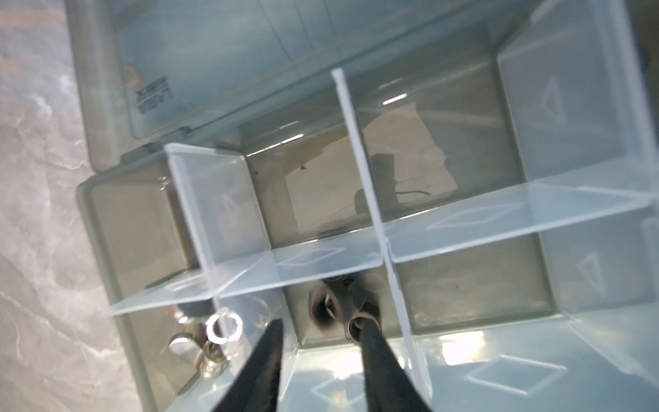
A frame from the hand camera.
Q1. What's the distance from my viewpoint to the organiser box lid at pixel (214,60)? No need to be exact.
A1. 6in

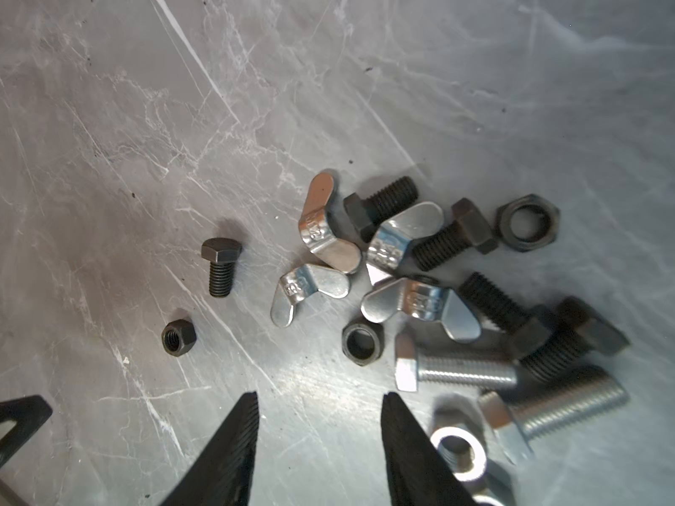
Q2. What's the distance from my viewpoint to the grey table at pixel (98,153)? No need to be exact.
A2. 9in

